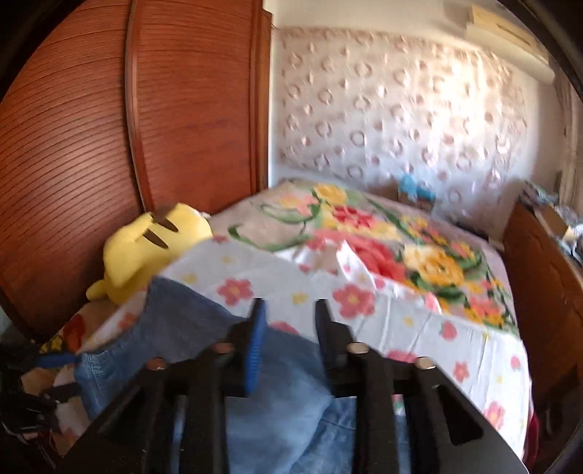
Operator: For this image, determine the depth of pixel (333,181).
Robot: About 78.8 in
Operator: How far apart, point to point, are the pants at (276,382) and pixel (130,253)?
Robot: About 19.4 in
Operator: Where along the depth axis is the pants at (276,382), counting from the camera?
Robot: About 6.9 in
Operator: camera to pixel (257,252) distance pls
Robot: About 15.6 in
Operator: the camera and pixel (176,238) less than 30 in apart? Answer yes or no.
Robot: Yes
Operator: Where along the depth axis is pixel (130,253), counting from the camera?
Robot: About 18.5 in
